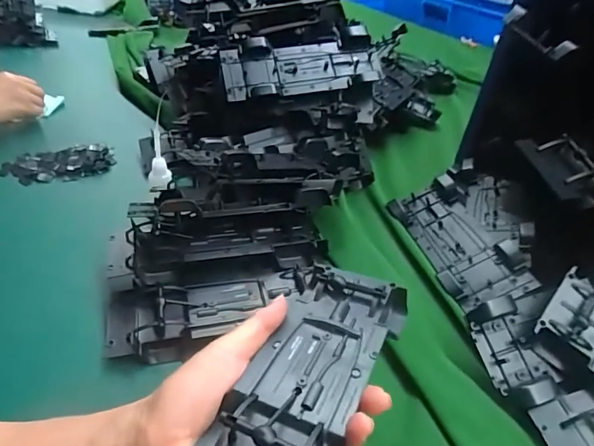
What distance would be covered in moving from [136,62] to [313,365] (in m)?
0.75

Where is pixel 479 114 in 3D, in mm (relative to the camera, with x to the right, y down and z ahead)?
(229, -137, 554)

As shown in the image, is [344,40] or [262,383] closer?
[262,383]

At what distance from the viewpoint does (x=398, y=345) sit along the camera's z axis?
36.4 cm

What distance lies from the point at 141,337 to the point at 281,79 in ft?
1.10

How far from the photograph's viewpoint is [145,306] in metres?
0.39

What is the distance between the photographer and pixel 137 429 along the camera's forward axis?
24.0 cm

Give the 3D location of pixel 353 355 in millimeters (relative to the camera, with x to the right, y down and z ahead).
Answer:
(35, 81, 270)

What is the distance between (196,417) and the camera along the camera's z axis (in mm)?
239

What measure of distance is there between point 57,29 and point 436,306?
3.482 feet

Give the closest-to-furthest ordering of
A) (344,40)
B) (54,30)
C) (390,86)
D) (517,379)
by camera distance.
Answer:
(517,379) → (344,40) → (390,86) → (54,30)

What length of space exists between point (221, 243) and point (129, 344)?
0.12 metres

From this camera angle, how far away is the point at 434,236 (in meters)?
0.50

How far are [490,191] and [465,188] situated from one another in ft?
0.10

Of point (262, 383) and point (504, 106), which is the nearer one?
point (262, 383)

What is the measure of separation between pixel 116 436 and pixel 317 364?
11.9 cm

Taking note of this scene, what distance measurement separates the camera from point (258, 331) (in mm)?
276

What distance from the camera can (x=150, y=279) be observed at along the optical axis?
0.40 m

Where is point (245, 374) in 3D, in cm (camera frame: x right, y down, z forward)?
(-3.0, 8.9, 25.8)

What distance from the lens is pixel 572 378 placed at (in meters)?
0.35

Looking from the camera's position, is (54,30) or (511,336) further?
(54,30)

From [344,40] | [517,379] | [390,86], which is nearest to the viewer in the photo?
[517,379]

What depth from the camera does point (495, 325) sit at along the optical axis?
360 mm
